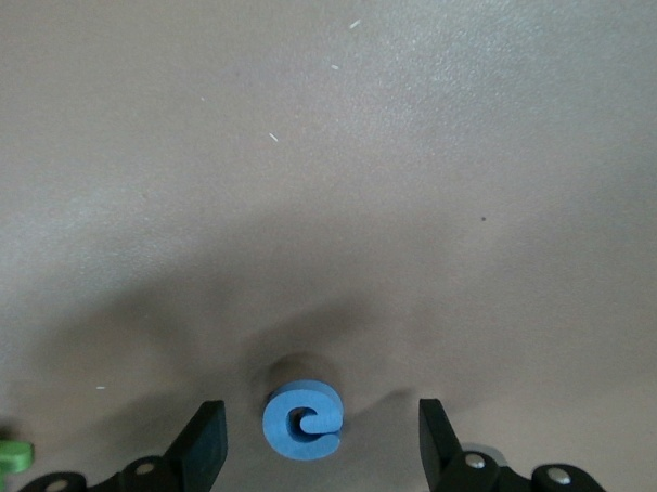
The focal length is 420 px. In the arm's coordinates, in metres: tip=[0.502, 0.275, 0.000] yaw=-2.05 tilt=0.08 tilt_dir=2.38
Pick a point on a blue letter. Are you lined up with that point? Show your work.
Blue letter: pixel (305, 419)
Where the gripper would land: (321, 414)
Gap right in the picture: about -0.007 m
Gap up in the picture: about -0.002 m
Picture right, in the arm's axes = (cos(yaw), sin(yaw)) = (cos(-2.05), sin(-2.05)) = (-0.461, -0.887)
Picture up, in the arm's axes = (-sin(yaw), cos(yaw)) = (0.887, -0.461)
Move = gap right * picture right + gap up * picture up = -0.007 * (-0.461, -0.887) + (-0.002) * (0.887, -0.461) = (0.001, 0.007) m
Goal = tip + move = (0.502, 0.275) + (0.001, 0.007) = (0.503, 0.282) m
Length of the move = sqrt(0.001^2 + 0.007^2) = 0.007 m
Lined up (within 0.02 m)? 0.007 < 0.02, so yes
